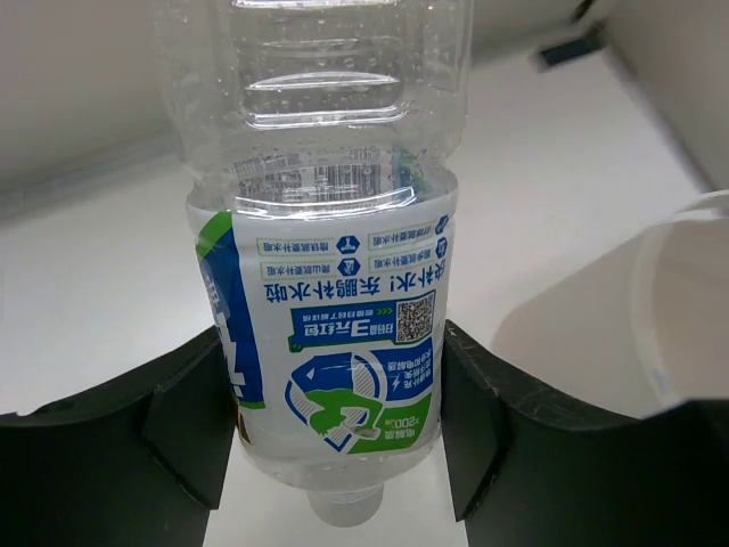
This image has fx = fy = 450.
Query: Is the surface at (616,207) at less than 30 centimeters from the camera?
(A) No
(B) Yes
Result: (A) No
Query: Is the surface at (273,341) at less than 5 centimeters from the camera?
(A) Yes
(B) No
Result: (B) No
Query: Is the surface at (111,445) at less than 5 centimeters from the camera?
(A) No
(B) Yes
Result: (A) No
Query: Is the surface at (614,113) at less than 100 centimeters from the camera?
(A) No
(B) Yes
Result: (B) Yes
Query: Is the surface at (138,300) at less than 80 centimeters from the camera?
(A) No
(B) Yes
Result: (B) Yes
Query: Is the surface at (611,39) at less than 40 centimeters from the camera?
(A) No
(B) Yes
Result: (A) No
